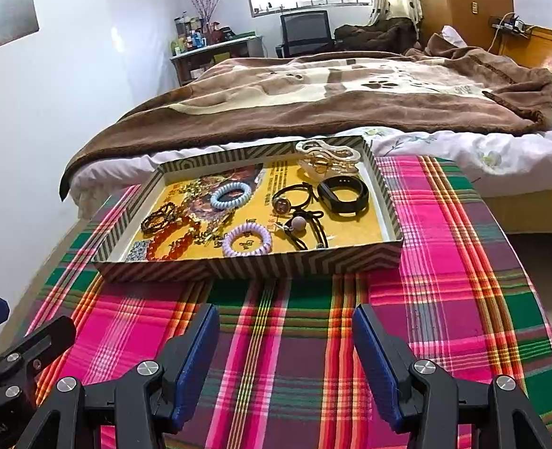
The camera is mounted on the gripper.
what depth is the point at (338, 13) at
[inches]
Around 82.5 in.
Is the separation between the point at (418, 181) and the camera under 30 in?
Yes.
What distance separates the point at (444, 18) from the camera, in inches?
It's roughly 55.4 in from the lens.
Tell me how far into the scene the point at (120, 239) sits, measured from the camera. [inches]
Close to 13.4 in.
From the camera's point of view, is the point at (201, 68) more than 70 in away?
Yes.
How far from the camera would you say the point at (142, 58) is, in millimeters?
Approximately 1812 mm.
